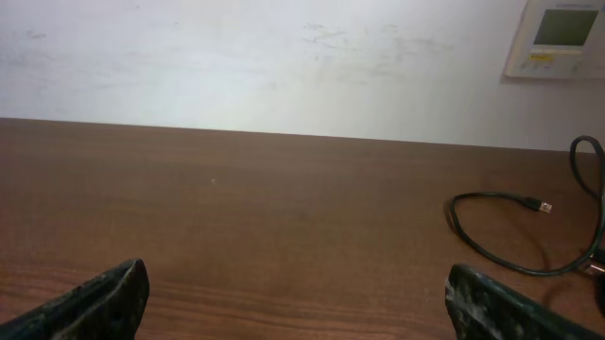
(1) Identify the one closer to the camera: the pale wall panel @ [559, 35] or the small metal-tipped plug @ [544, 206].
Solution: The small metal-tipped plug
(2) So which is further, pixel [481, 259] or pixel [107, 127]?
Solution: Pixel [107, 127]
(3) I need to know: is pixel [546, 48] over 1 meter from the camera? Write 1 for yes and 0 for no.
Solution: 0
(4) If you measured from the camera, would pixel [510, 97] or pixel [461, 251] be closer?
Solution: Pixel [461, 251]
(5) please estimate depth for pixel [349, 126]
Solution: Roughly 0.618 meters
